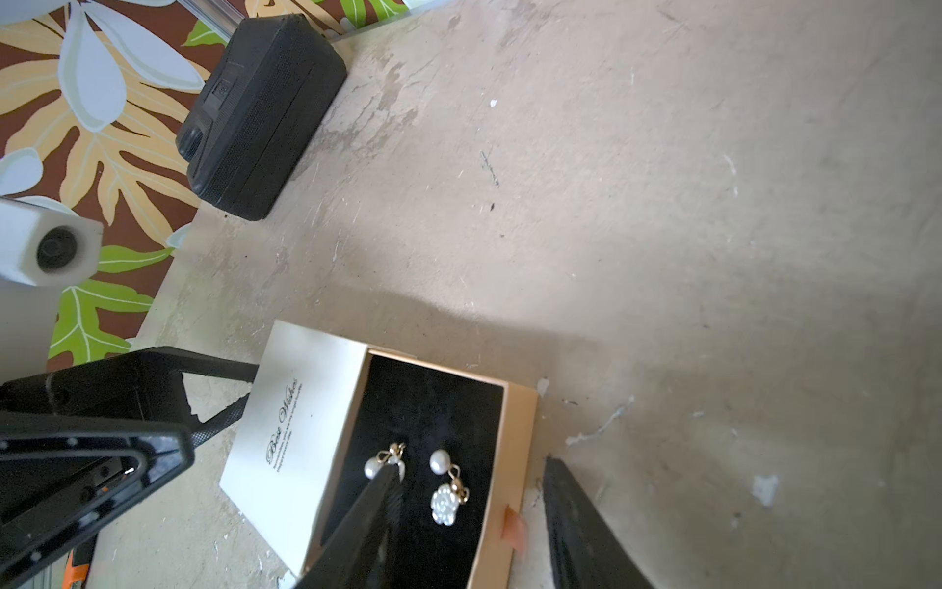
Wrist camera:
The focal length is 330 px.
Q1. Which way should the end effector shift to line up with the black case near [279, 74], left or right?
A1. left

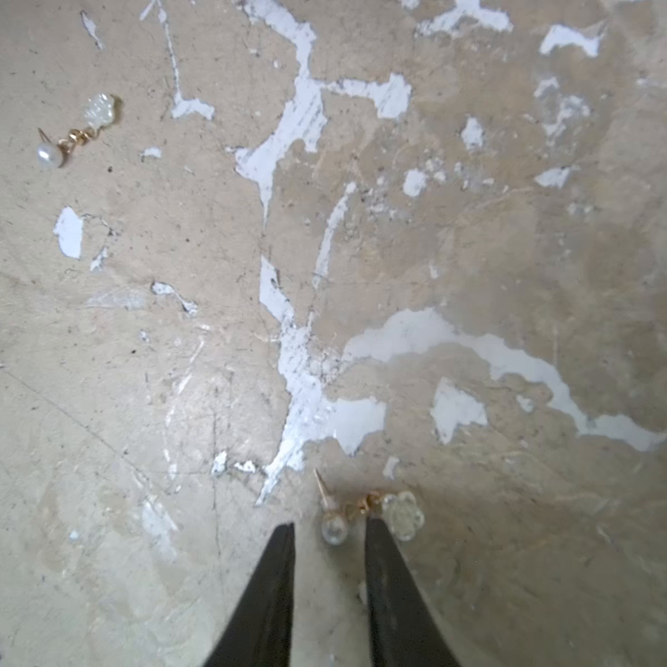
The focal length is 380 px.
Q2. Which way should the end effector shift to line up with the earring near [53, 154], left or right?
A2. left

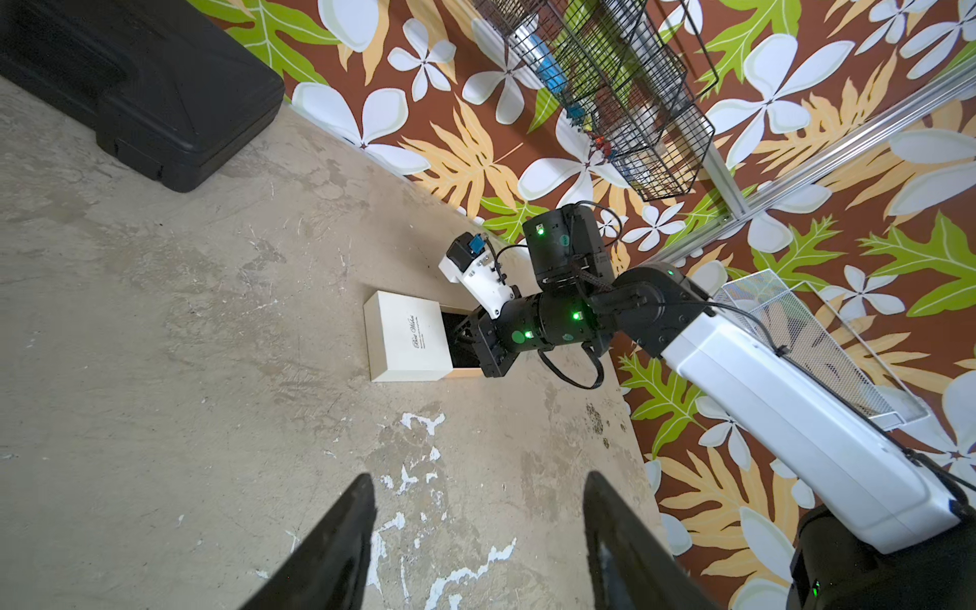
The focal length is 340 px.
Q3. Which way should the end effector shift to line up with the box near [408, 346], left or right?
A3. left

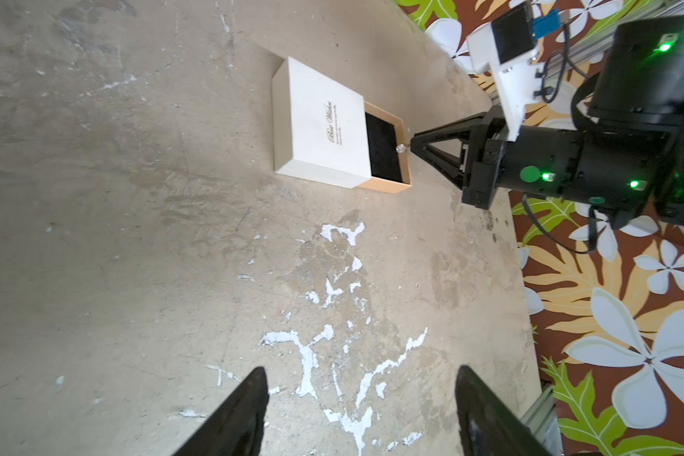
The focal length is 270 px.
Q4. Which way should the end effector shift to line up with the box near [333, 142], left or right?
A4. left

